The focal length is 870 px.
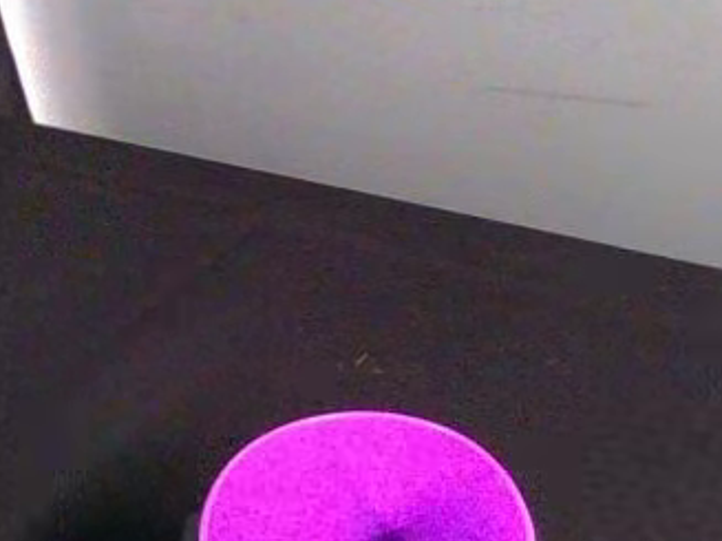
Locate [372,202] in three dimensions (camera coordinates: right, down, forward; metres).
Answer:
(0.005, -0.034, 0.434)

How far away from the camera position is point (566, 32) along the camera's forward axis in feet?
2.153

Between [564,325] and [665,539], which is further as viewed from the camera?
[564,325]

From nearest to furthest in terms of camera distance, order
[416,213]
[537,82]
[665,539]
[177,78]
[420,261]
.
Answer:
1. [665,539]
2. [420,261]
3. [416,213]
4. [537,82]
5. [177,78]

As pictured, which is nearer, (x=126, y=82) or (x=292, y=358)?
(x=292, y=358)

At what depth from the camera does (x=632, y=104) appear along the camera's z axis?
66.2 cm

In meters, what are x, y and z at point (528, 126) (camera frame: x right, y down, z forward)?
(0.135, -0.117, 0.709)

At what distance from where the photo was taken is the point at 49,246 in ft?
1.371

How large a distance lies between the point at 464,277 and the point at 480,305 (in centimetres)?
2.1

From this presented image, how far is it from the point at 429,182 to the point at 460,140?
0.054 meters

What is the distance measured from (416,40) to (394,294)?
0.405 metres

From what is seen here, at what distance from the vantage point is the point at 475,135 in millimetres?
737

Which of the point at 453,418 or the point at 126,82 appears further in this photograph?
the point at 126,82

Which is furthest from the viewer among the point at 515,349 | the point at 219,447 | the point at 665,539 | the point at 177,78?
the point at 177,78

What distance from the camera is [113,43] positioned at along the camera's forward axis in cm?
88.9

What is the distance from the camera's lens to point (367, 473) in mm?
160

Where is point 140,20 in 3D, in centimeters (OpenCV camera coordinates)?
(-22.3, -25.2, 85.4)

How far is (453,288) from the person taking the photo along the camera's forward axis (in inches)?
14.56

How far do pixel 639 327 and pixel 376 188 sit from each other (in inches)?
19.36

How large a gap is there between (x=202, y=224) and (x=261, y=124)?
436 mm

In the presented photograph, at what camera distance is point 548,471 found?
0.287 meters

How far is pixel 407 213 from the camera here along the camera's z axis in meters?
0.423

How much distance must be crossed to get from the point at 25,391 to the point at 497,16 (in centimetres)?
48.4
